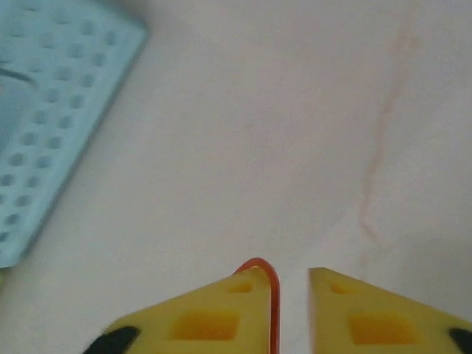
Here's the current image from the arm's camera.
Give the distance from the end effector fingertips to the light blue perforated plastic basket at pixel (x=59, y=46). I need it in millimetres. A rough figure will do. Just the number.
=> 186
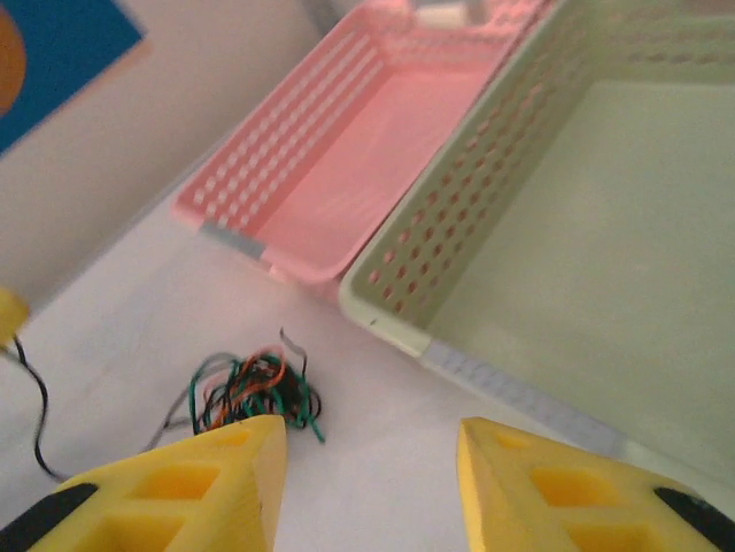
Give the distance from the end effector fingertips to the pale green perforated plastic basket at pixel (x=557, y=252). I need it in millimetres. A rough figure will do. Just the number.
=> 229
